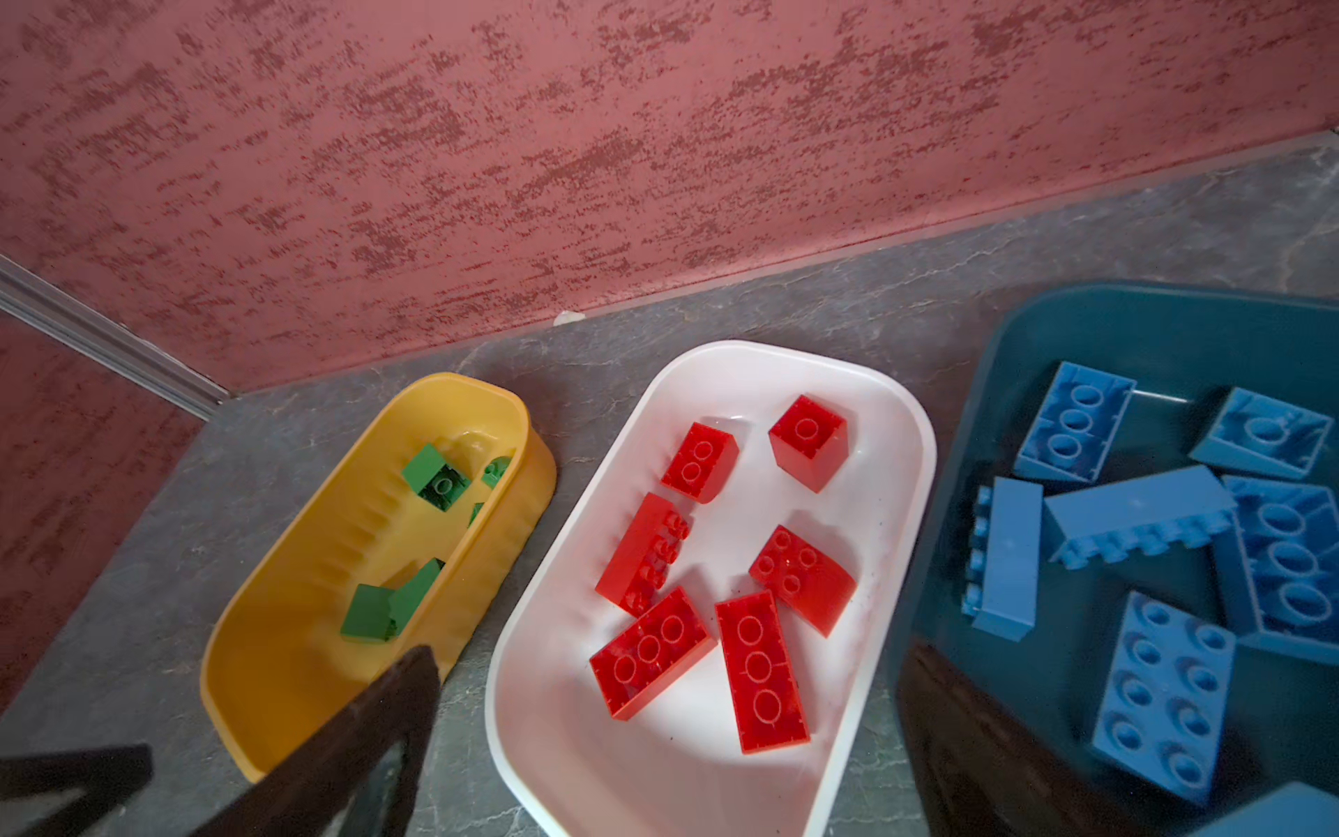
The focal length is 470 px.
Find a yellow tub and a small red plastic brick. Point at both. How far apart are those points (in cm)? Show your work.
Yellow tub: pixel (281, 672), depth ~ 33.5 cm
Small red plastic brick: pixel (667, 640), depth ~ 25.3 cm
Gap in the image plane ~ 28.1 cm
Depth gap = 33.5 - 25.3 = 8.2 cm
Total distance = sqrt(gap in the image plane**2 + depth gap**2) = sqrt(28.1**2 + 8.2**2) = 29.3 cm
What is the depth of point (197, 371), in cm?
64.5
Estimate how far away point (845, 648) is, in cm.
24.1
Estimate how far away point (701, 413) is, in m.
0.328
